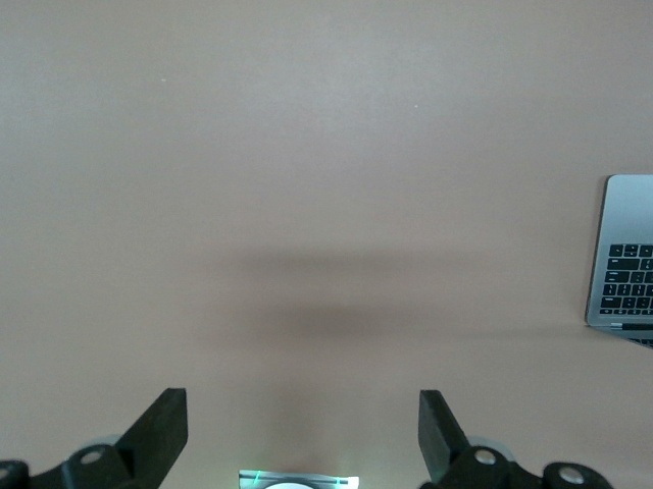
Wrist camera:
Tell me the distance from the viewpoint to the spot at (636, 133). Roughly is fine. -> roughly 20 in
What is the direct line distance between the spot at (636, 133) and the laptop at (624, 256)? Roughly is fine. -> roughly 6 in
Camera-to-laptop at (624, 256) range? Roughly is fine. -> roughly 21 in
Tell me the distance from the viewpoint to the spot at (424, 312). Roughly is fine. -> roughly 22 in
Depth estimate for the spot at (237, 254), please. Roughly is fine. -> roughly 22 in
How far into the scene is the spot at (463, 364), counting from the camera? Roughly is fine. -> roughly 23 in
